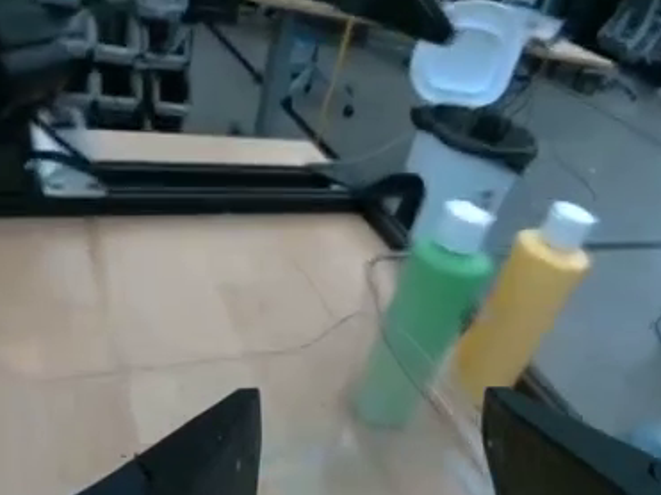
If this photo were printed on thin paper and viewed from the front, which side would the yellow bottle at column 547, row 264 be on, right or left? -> Right
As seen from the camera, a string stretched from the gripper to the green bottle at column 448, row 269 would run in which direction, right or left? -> Right
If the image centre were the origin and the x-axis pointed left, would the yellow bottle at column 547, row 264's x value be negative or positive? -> Negative
